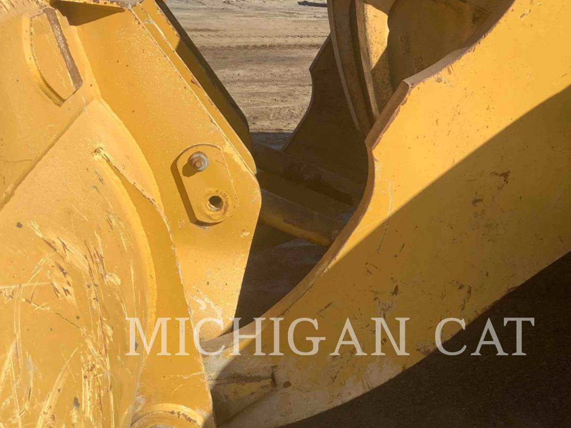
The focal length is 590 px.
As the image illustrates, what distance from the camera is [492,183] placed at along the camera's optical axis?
1.42 metres

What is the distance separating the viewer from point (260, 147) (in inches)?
97.8

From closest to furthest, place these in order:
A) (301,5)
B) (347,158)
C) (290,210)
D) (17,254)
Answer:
(17,254) < (290,210) < (347,158) < (301,5)

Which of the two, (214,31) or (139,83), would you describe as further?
(214,31)

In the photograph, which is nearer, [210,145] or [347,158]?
[210,145]

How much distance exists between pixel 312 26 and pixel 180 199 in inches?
470

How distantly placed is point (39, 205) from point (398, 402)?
1566mm

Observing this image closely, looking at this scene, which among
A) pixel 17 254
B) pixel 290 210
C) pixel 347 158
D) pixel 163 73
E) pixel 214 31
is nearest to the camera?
pixel 17 254

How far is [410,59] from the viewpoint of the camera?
1756 millimetres

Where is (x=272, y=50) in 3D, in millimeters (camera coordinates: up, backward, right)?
(2689, -9627, -205)

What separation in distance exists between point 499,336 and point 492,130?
1408 millimetres

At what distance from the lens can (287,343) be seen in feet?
5.21

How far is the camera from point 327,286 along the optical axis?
153 cm

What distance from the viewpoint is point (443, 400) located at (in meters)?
2.15

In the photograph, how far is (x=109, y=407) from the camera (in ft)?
3.66

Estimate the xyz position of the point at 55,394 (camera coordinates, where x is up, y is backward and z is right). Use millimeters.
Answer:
(-273, -930, -349)

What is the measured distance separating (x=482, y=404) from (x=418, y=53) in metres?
1.26

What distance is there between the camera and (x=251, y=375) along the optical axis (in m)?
1.60

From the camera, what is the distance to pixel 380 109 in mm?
1800

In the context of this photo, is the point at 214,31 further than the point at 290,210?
Yes

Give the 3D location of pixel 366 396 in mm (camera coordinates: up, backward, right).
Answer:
(-669, -2192, 298)

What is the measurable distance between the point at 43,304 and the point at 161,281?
525mm

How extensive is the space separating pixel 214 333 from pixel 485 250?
0.81 m
